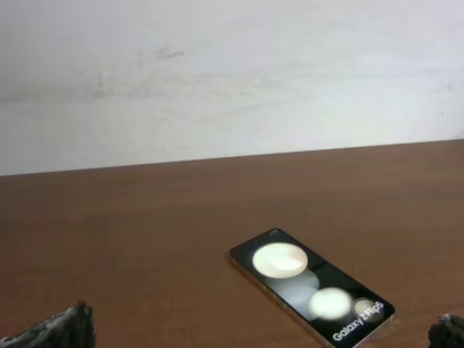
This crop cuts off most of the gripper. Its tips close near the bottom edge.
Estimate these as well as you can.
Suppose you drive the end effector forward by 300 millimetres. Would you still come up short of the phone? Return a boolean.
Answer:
false
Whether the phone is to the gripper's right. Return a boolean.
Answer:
true
